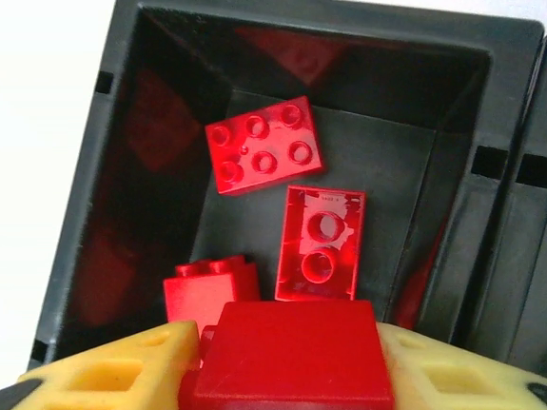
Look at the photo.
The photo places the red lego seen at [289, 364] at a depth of 72 millimeters.
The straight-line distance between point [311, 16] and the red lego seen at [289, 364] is 89 millimeters.
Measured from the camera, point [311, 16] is 103 millimeters away.
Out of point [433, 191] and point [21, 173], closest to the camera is point [433, 191].
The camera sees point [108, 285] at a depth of 139 millimeters.
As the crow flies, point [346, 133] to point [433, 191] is 55 millimeters.
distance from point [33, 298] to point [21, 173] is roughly 75 millimeters
